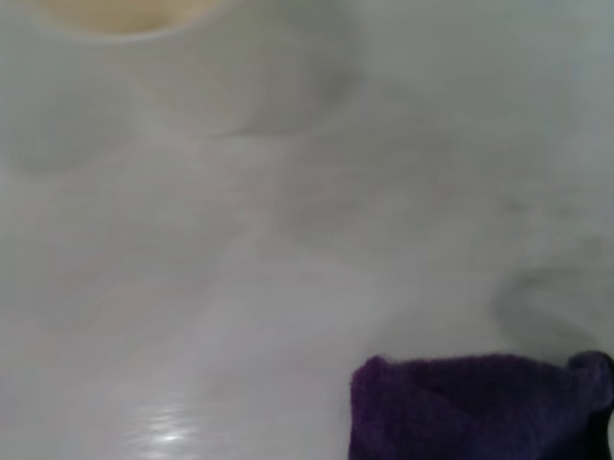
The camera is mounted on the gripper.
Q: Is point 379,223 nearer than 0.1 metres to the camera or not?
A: No
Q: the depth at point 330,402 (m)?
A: 0.216 metres or so.
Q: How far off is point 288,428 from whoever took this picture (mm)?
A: 216 millimetres or so.
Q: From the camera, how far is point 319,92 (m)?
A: Its depth is about 0.225 metres.
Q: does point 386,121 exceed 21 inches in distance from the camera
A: No
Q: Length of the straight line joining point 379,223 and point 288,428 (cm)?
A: About 8.4 centimetres.
